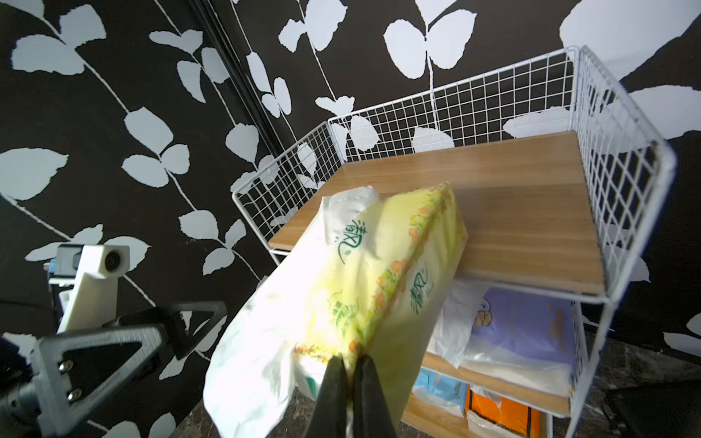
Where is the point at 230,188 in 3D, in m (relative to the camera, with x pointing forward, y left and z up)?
(0.708, 0.335, 0.098)

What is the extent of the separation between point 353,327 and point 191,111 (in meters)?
0.724

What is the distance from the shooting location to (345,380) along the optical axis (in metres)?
0.078

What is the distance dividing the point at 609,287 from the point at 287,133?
72.2 centimetres

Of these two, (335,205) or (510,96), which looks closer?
(335,205)

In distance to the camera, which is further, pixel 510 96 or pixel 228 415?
pixel 510 96

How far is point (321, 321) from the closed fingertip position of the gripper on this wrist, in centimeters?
1.9

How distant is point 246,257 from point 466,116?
0.677 meters

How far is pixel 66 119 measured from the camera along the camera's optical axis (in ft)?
1.552

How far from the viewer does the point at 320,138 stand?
633mm

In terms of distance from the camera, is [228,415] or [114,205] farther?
[114,205]

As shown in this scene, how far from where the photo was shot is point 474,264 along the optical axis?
0.170 meters

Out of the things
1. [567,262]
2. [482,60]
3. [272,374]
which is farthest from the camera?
[482,60]

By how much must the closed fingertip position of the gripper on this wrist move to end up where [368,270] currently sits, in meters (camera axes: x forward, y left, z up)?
(0.015, -0.009, 0.032)

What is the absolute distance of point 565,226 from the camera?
0.166m

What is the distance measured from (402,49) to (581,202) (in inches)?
13.40

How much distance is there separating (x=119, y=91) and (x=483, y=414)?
88.3 centimetres

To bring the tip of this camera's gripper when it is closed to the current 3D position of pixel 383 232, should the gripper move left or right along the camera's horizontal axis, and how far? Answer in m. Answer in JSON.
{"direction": "right", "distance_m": 0.019}

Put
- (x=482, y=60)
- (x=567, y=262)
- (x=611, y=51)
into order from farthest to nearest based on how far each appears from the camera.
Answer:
(x=482, y=60), (x=611, y=51), (x=567, y=262)

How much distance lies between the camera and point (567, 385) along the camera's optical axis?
8.05 inches

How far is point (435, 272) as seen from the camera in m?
0.129

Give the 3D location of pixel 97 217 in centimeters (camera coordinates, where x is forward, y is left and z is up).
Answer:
(52.0, 53.1, 1.6)

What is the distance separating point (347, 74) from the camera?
484 mm

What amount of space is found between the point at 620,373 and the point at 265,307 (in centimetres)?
59.8

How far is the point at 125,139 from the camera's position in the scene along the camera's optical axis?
1.762 ft

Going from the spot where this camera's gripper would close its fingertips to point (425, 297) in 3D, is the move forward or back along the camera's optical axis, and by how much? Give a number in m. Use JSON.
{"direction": "forward", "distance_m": 0.025}

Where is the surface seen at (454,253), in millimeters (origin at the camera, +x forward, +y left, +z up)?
(150, -66, -16)
